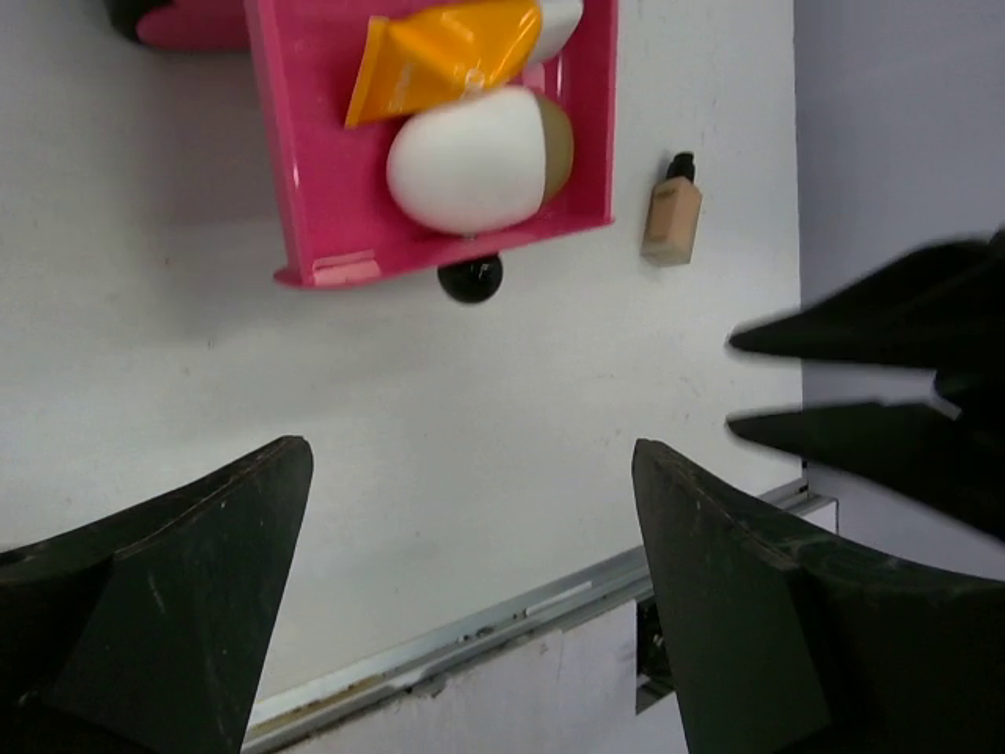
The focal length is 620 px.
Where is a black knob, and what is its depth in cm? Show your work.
Position in the image: (470, 280)
Edge pixels: (444, 289), (503, 274)
Size in the image = sqrt((503 - 444)^2 + (289 - 274)^2) = 61 px
Actual size ≈ 2.8 cm
Depth = focal length * actual size / size in the image = 620 * 2.8 / 61 = 28.5 cm
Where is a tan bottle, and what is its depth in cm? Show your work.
Position in the image: (676, 212)
Edge pixels: (663, 265), (685, 151)
Size in the image = sqrt((685 - 663)^2 + (265 - 151)^2) = 116 px
Actual size ≈ 10.0 cm
Depth = focal length * actual size / size in the image = 620 * 10.0 / 116 = 53.4 cm
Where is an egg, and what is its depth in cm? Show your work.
Position in the image: (467, 162)
Edge pixels: (461, 100), (503, 228)
Size in the image = sqrt((503 - 461)^2 + (228 - 100)^2) = 135 px
Actual size ≈ 5.7 cm
Depth = focal length * actual size / size in the image = 620 * 5.7 / 135 = 26.2 cm
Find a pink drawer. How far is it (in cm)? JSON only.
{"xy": [440, 256], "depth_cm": 25.2}
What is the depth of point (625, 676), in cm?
54.0
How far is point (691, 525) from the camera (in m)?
0.106
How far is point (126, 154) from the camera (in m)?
0.294
